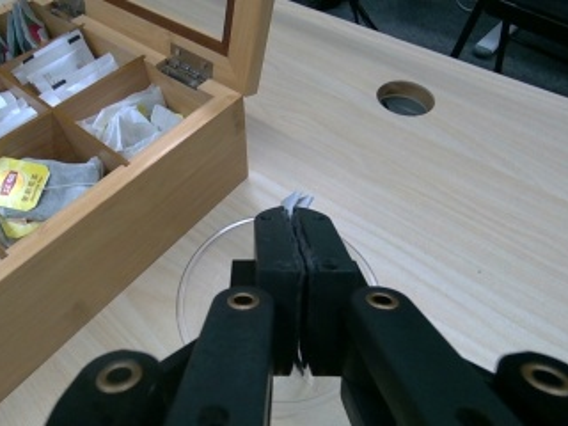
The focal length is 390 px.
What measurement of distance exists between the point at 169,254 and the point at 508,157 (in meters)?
0.266

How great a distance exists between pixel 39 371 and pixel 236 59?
208mm

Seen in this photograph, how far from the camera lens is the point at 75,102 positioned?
22.5 centimetres

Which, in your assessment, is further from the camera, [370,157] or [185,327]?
[370,157]

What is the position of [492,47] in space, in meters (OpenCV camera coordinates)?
(0.770, -0.617, 1.485)

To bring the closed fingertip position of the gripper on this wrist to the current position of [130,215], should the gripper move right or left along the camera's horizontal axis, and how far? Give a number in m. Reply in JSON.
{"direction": "left", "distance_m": 0.083}

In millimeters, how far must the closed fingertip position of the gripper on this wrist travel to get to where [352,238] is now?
154

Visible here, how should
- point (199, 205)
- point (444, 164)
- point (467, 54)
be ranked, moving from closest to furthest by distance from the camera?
point (199, 205), point (444, 164), point (467, 54)

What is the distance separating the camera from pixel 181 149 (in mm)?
210

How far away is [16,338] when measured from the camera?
17.8 centimetres

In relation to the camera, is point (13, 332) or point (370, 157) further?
point (370, 157)

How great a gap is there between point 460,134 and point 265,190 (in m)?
0.170

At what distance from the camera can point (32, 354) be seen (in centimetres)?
19.3

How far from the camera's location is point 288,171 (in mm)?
296

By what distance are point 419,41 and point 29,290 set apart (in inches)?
66.81

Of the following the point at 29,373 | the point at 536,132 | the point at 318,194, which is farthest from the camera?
the point at 536,132

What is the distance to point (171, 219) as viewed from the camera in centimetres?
23.5

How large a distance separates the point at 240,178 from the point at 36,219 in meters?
0.135

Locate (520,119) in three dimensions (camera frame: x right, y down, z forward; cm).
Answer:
(19.8, -7.8, 33.8)

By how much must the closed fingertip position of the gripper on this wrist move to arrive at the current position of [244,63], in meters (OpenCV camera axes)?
(-0.024, -0.093, 0.109)

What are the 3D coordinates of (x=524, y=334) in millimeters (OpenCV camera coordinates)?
(133, 68, 224)

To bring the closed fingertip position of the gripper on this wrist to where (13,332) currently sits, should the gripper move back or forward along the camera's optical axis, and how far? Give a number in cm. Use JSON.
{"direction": "forward", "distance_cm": 6.1}

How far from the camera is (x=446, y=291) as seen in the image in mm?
237

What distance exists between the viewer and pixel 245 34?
0.213 metres

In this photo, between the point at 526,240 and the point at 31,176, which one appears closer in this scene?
the point at 31,176

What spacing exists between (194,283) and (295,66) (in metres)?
0.242

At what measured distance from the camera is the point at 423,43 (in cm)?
155.8
